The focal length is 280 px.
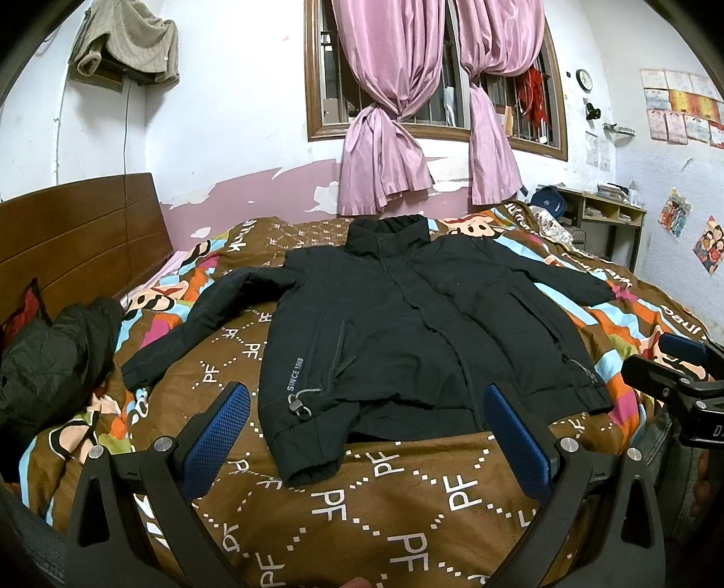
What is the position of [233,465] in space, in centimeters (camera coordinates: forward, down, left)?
(22.1, 16.0, 13.0)

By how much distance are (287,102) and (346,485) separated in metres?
1.509

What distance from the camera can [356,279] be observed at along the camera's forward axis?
0.580 metres

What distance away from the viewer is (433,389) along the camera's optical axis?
244 mm

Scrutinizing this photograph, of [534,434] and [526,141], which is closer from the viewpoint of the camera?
[534,434]

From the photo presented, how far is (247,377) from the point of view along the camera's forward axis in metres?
0.330

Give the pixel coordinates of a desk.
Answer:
[606, 216]

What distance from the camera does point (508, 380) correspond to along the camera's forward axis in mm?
255

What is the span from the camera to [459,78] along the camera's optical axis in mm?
1143

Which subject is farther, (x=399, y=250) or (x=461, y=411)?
(x=399, y=250)

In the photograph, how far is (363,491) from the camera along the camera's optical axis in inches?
7.02

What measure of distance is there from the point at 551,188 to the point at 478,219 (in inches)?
25.34

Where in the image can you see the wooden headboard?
(81, 235)

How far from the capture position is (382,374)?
0.260 meters

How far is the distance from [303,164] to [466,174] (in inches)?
35.62

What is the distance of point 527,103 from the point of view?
1.232 meters

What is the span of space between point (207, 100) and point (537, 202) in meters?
1.965

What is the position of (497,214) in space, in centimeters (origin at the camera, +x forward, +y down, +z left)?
(131.3, -49.0, -72.8)

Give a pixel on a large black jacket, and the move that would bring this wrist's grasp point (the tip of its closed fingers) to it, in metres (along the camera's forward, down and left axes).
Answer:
(407, 325), offset (0.245, -0.007, -0.060)

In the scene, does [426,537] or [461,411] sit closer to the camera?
[426,537]
